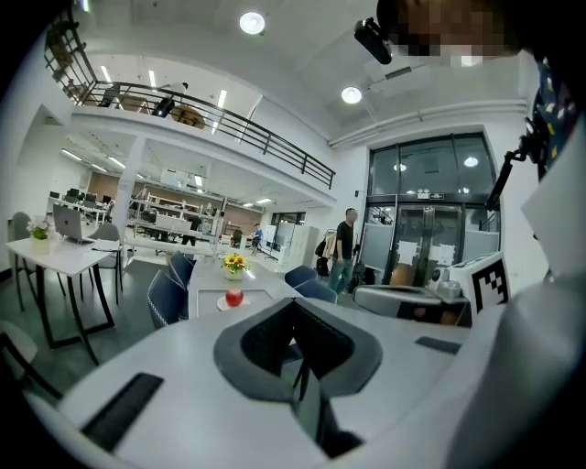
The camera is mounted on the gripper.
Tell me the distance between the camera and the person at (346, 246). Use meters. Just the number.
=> 2.73
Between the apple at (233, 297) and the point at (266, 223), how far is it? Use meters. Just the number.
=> 6.42
